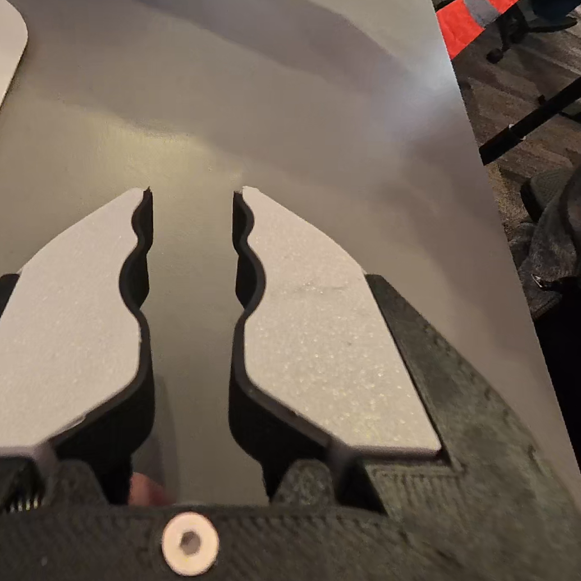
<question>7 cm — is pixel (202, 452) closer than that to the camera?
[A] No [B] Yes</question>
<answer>A</answer>
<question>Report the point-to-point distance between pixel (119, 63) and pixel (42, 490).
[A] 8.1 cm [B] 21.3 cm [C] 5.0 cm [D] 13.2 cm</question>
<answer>B</answer>
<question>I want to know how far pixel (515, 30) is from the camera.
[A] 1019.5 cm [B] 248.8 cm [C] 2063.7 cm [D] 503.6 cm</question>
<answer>B</answer>
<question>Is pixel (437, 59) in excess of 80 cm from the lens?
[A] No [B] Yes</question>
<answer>A</answer>
